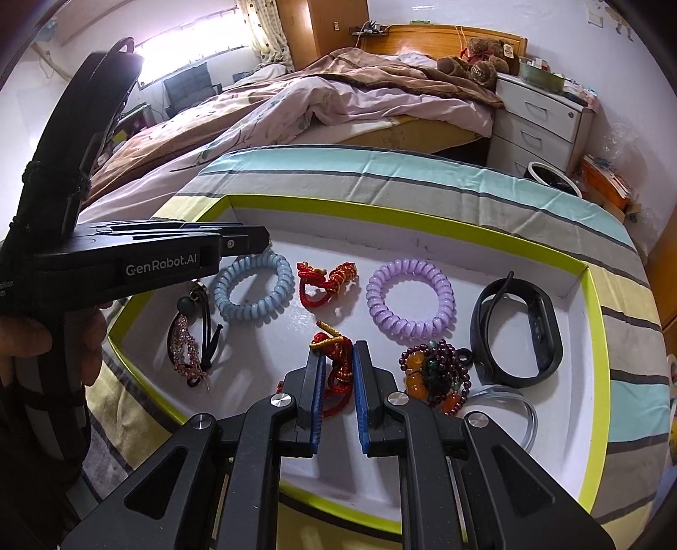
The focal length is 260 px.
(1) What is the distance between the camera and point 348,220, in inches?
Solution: 7
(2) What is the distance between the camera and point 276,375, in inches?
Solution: 5
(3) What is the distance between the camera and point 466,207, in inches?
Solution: 8
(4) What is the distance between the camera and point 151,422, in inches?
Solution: 5
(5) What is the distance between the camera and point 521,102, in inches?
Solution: 25
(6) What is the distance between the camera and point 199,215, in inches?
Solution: 10
